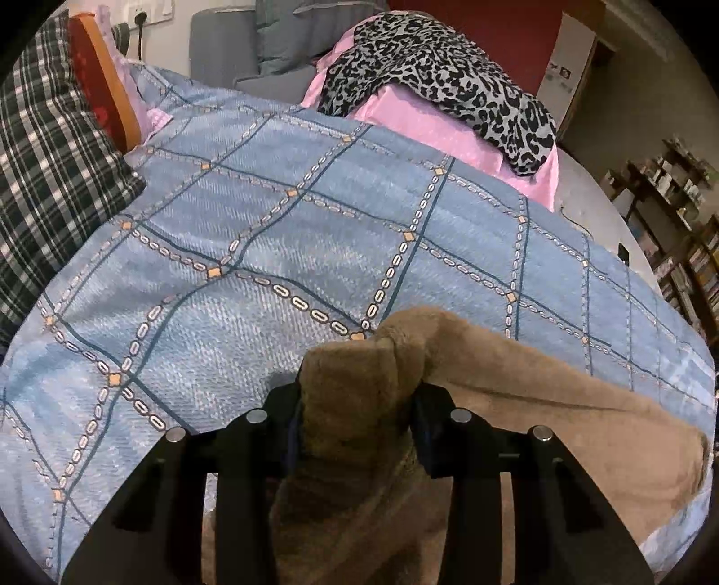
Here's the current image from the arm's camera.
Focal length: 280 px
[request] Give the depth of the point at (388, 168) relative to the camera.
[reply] Its depth is about 0.315 m.
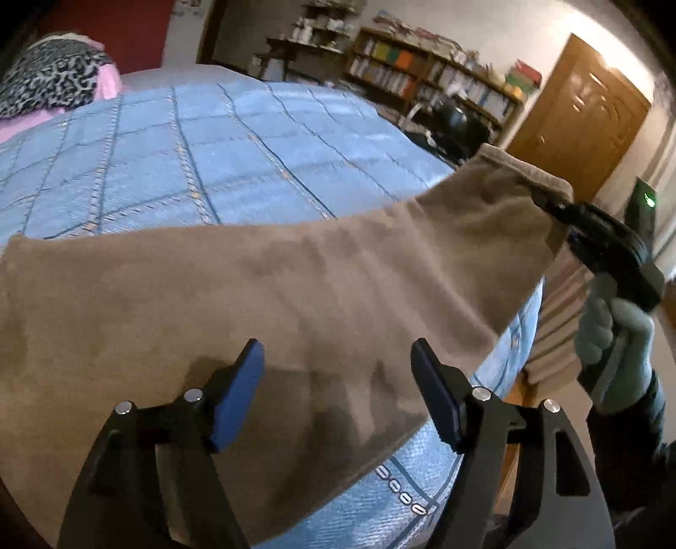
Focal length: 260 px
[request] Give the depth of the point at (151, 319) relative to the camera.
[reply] Its depth is about 0.127 m.
